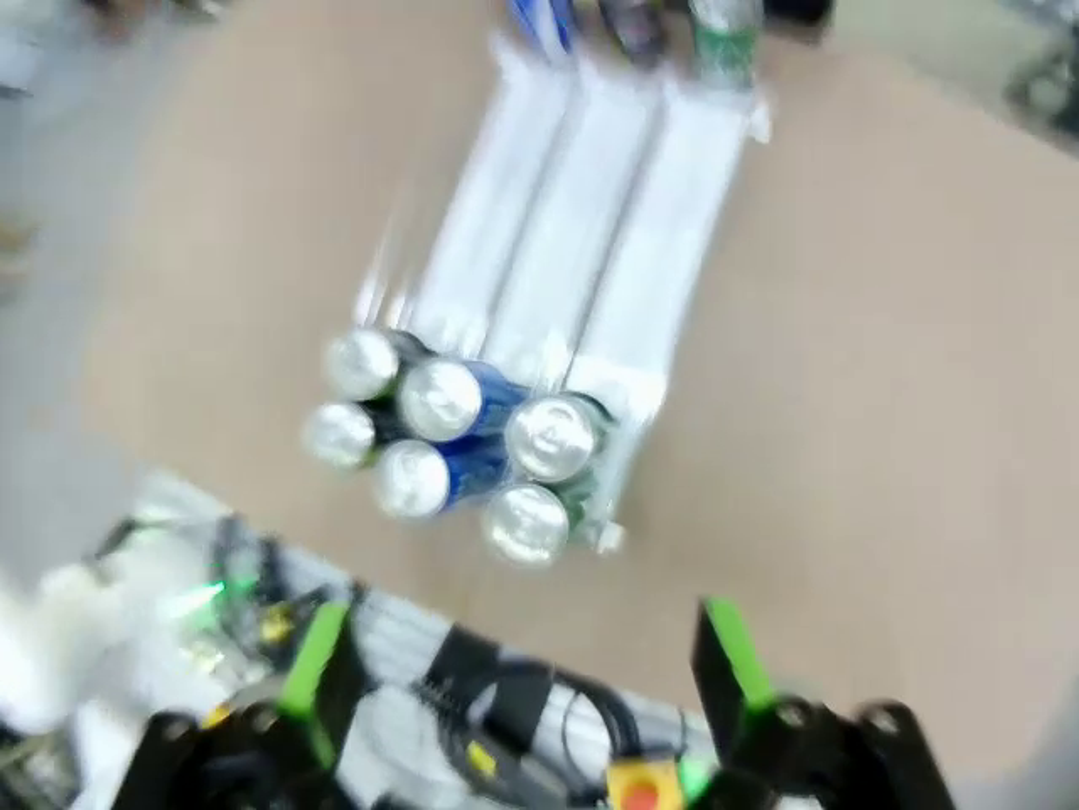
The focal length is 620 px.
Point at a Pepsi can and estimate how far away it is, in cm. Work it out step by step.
Location: (422, 480)
Endpoints: (440, 448), (440, 512)
Size in the image = 512 - 448 = 64 px
True size: about 3.9 cm
Depth = focal length * true size / size in the image = 620 * 3.9 / 64 = 37.8 cm
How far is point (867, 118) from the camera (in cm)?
42.4
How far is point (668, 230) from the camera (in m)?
0.46
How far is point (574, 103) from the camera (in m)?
0.48
